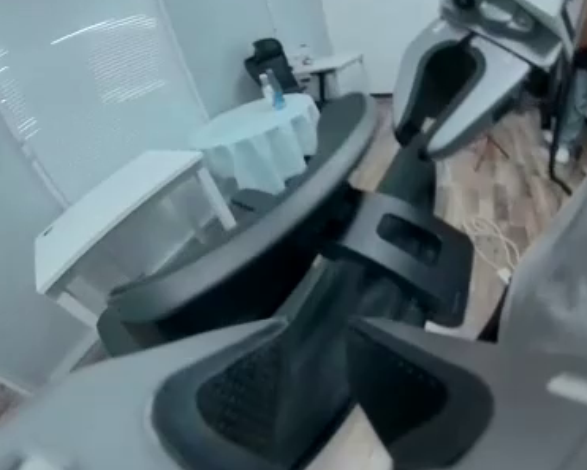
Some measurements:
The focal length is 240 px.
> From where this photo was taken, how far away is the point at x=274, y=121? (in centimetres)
Around 128.9cm.
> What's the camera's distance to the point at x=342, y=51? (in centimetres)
Roughly 282.3cm from the viewpoint.
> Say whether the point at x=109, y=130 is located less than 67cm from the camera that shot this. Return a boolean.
False
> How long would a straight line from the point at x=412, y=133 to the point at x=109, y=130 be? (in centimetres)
About 170.9cm apart.
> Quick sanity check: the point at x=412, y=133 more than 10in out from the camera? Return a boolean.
False
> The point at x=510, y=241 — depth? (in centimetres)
Close to 117.9cm.
